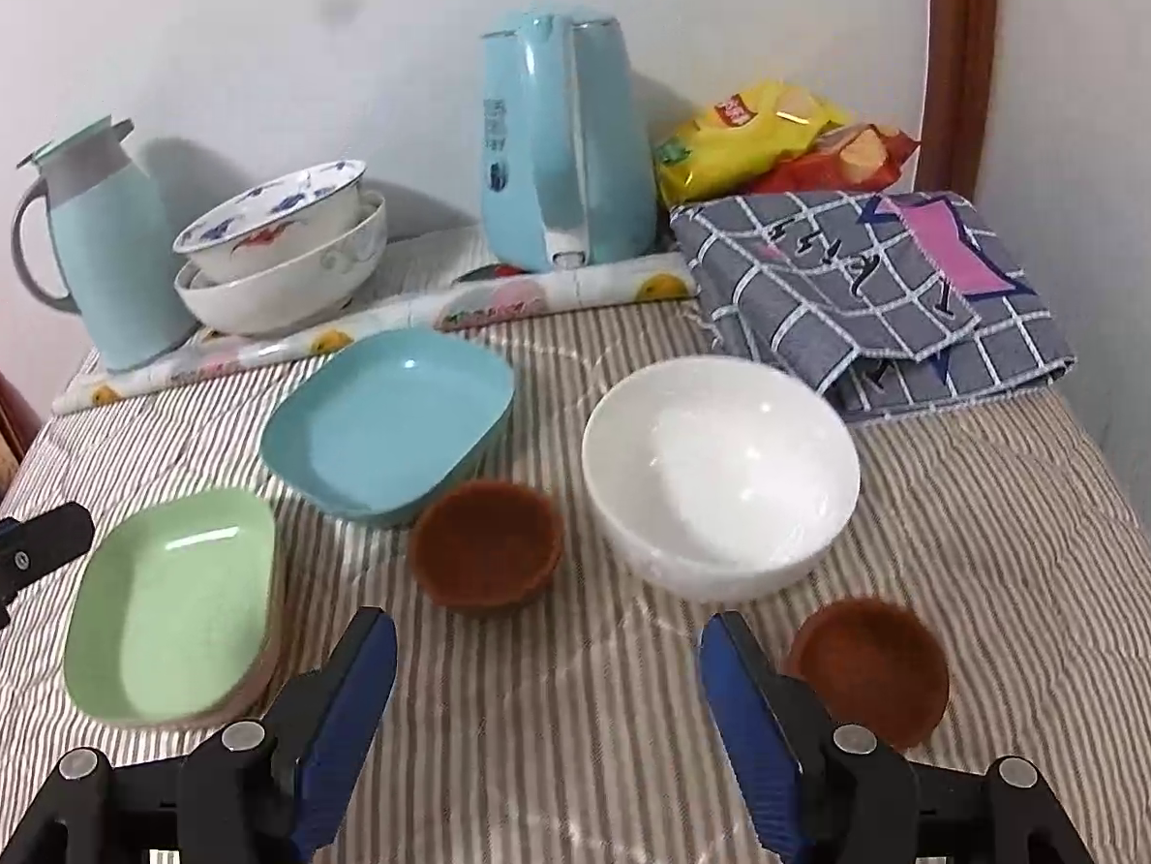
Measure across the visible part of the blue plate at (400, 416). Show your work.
Physical size ≈ 14.1 cm
Edges: (304, 497), (482, 347)
Apparent size = √((482 - 304)² + (497 - 347)²) = 233 px
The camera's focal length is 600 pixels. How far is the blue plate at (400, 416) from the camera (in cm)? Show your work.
Distance = focal length · physical size / apparent size = 600 · 14.1 / 233 = 36.3 cm
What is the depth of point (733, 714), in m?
0.089
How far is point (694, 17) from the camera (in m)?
0.425
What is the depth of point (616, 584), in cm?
27.8
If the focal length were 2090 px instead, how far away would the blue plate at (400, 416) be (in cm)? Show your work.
Distance = focal length · physical size / apparent size = 2090 · 14.1 / 233 = 126.5 cm
